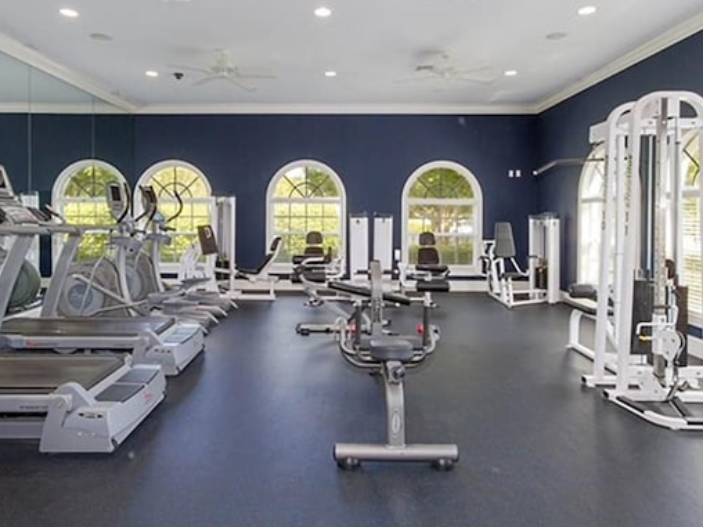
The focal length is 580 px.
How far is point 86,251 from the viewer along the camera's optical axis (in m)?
9.09

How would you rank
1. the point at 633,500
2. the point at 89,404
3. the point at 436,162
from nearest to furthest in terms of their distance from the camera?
the point at 633,500 < the point at 89,404 < the point at 436,162

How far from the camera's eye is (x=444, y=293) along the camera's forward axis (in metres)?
9.55

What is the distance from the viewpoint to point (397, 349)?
2.67 m

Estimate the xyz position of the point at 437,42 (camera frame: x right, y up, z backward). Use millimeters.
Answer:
(912, 2333, -6131)

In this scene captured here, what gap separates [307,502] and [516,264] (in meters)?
7.80

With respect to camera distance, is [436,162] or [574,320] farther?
[436,162]

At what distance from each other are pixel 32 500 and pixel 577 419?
9.53ft

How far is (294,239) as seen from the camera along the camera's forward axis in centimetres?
989

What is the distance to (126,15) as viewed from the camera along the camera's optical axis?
17.6 ft

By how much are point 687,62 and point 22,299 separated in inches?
288

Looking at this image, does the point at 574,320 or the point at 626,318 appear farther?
the point at 574,320

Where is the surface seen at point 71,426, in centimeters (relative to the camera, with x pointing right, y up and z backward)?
(-142, -83, -288)

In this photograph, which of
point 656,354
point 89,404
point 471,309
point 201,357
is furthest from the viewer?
point 471,309

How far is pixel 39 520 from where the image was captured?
7.35ft

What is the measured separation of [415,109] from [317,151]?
176 centimetres

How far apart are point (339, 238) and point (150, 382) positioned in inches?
256

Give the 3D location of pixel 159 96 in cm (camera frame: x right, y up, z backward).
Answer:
(-295, 258, -890)

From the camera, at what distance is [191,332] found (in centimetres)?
498

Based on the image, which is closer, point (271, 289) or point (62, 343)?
point (62, 343)

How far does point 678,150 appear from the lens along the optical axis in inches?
146

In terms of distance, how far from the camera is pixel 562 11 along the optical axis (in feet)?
17.1

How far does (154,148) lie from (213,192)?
51.3 inches
